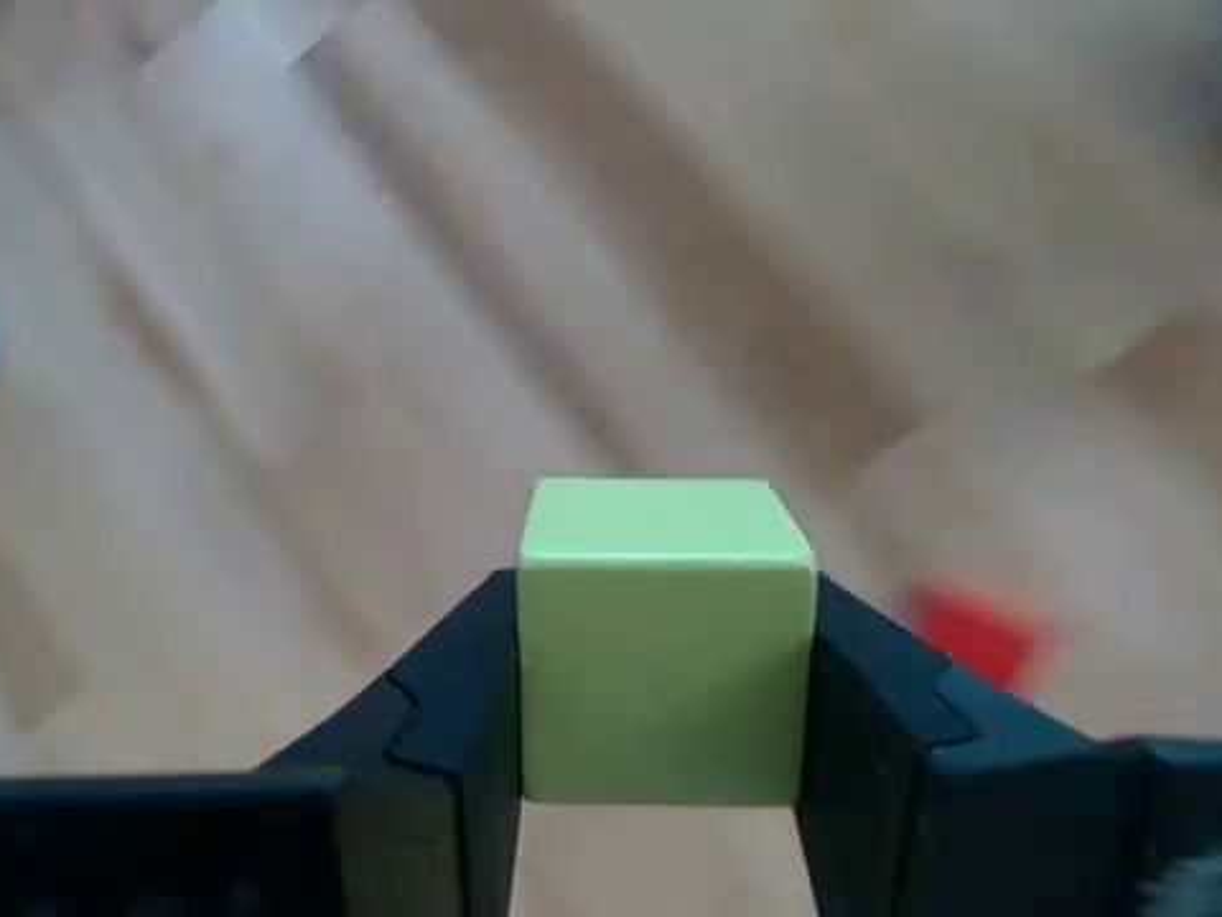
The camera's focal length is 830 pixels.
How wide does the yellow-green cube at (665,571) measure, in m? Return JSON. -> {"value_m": 0.030}
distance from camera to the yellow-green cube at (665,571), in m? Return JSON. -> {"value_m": 0.085}
